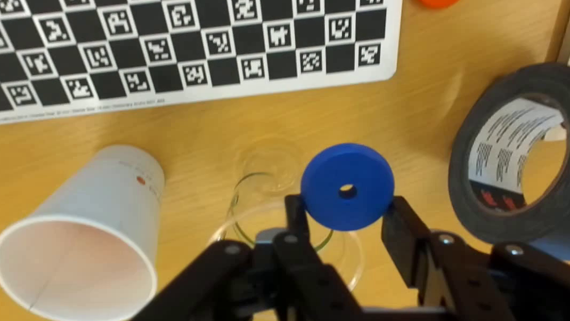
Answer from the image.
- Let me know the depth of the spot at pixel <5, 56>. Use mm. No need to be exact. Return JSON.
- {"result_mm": 249}
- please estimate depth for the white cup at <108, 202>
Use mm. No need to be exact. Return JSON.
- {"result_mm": 223}
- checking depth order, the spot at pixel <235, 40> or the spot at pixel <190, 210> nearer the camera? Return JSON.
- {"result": "spot at pixel <235, 40>"}
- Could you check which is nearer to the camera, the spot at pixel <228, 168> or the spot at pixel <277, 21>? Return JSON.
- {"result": "spot at pixel <277, 21>"}
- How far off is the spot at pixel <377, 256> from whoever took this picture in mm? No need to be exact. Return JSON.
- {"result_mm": 385}
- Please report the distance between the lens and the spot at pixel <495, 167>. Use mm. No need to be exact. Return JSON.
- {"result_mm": 301}
